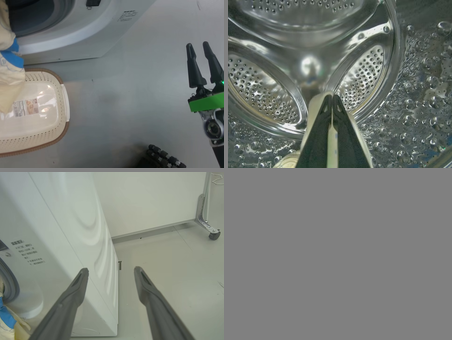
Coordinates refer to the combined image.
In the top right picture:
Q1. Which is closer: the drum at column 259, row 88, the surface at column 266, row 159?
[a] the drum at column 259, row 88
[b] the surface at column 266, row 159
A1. b

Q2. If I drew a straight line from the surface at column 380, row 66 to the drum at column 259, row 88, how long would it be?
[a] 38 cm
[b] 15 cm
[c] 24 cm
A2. a

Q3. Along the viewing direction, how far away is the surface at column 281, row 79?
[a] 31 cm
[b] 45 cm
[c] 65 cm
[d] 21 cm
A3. a

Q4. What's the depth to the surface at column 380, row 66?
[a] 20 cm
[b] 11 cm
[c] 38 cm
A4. c

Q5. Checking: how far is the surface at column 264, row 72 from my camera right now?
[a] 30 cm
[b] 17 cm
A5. a

